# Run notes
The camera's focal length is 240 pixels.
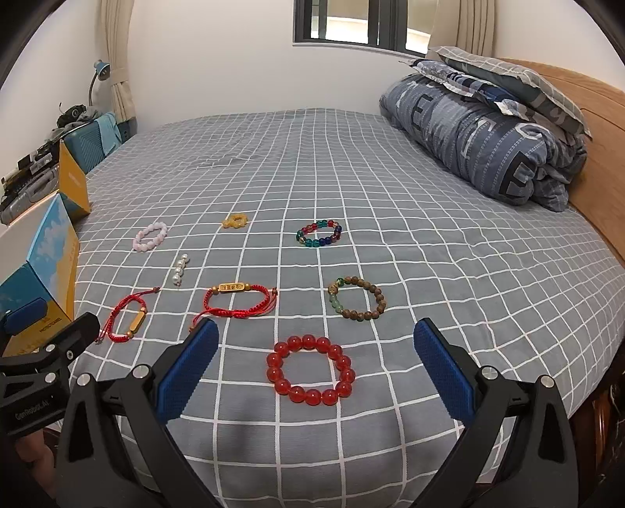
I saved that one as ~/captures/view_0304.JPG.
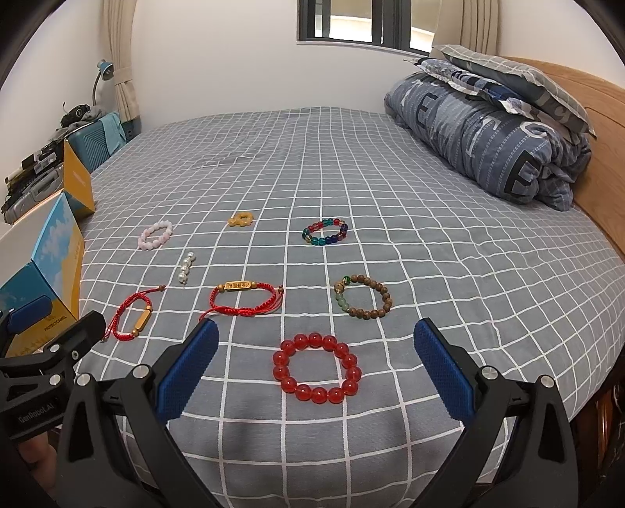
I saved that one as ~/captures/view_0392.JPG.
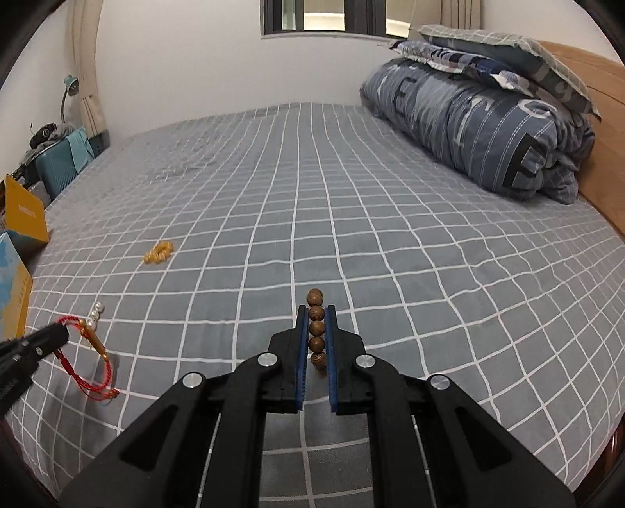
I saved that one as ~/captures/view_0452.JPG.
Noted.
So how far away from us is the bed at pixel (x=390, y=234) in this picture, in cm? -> 28 centimeters
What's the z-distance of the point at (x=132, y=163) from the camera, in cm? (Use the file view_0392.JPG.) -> 70 centimeters
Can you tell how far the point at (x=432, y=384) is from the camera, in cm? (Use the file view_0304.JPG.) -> 17 centimeters
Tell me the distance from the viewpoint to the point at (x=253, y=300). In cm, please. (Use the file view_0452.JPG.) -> 21 centimeters
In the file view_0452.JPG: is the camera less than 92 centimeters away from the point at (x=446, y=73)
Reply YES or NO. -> YES
